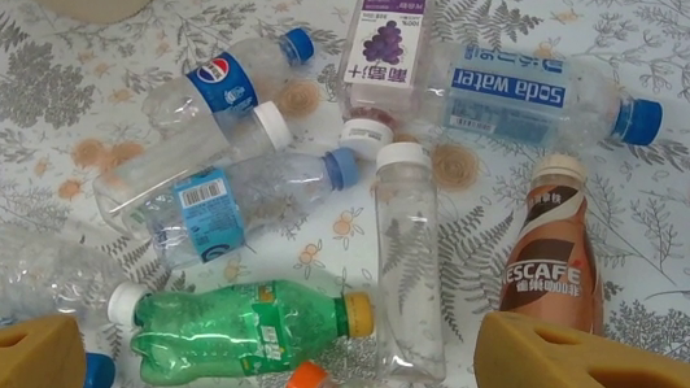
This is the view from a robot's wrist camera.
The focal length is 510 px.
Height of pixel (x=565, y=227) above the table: 4.4 cm
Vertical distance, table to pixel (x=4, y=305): 4.5 cm
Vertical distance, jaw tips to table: 29.3 cm
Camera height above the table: 38.9 cm
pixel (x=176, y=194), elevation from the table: 7.5 cm
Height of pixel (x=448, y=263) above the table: 0.0 cm
